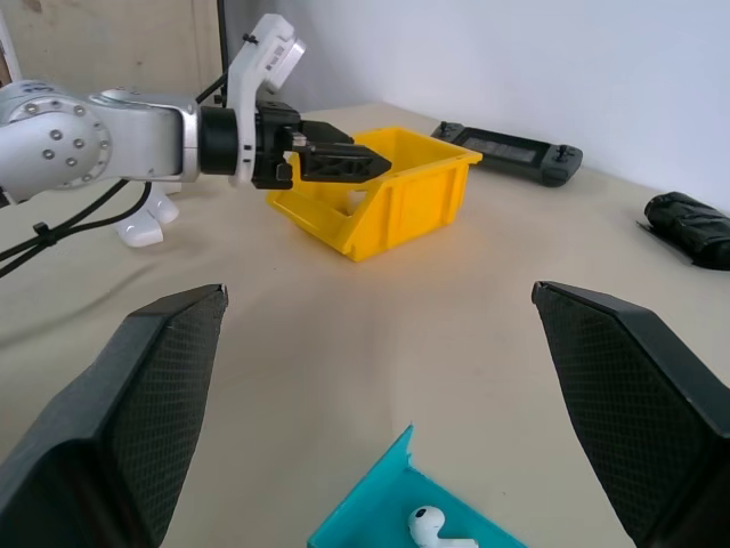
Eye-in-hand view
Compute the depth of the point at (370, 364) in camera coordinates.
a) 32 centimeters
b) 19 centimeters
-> a)
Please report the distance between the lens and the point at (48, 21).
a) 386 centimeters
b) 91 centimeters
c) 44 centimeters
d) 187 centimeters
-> b)
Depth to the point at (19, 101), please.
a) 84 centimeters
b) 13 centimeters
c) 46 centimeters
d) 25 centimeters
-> d)
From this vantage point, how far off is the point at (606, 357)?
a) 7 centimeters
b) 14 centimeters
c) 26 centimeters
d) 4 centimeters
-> a)
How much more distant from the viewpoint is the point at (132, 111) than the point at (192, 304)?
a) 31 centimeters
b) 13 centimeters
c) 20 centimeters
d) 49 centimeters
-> c)
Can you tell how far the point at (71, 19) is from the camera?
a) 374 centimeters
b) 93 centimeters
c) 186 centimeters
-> b)
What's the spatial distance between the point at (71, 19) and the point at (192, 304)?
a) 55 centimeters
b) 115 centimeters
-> b)
